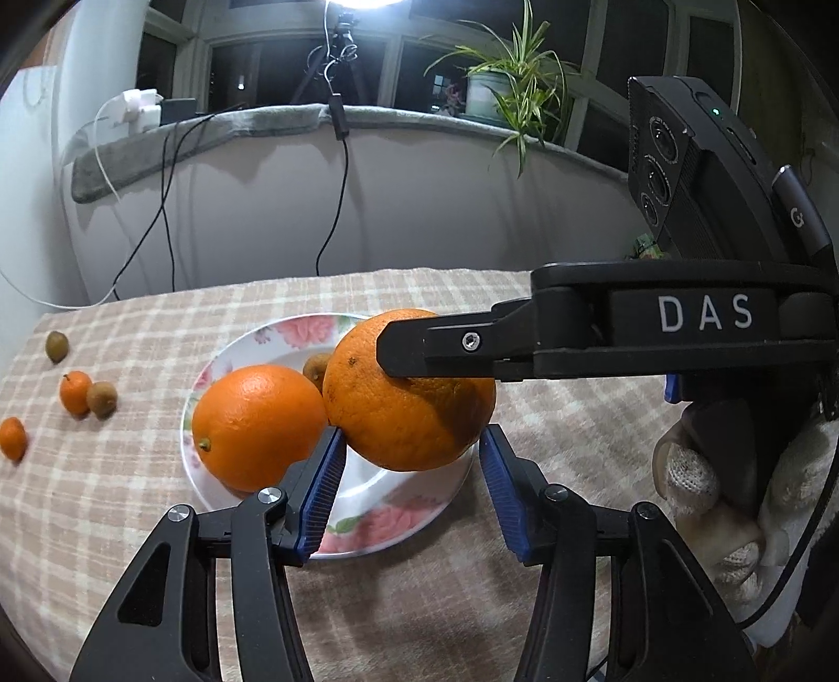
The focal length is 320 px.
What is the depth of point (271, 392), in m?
0.134
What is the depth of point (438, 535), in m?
0.155
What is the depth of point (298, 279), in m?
0.341
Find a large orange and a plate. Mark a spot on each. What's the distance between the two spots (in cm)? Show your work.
Large orange: pixel (403, 425), depth ≈ 11.0 cm
Plate: pixel (380, 508), depth ≈ 14.8 cm
Gap across the image ≈ 5.5 cm
Depth gap = 14.8 - 11.0 = 3.8 cm
Distance = √(gap across the image² + depth gap²) = √(5.5² + 3.8²) = 6.7 cm
